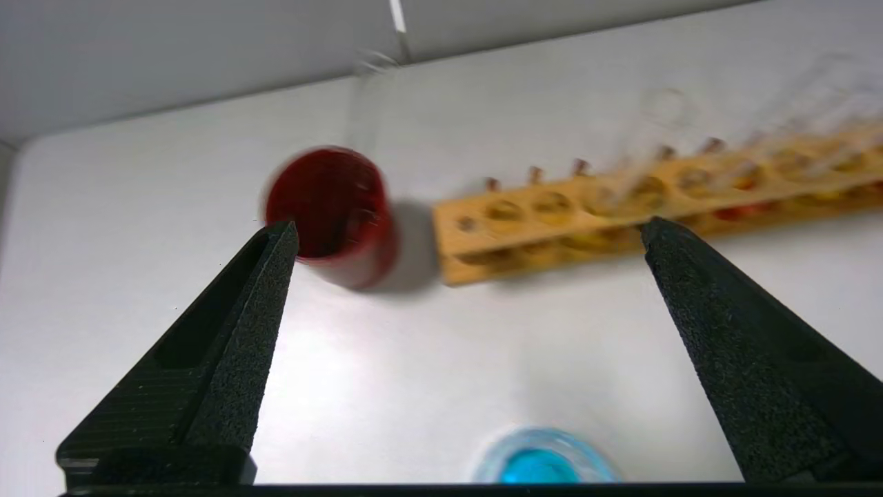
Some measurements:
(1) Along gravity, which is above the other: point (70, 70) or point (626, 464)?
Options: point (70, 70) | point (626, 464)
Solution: point (70, 70)
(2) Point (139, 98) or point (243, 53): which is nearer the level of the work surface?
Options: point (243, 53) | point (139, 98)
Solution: point (139, 98)
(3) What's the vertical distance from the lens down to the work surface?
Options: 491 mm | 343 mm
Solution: 343 mm
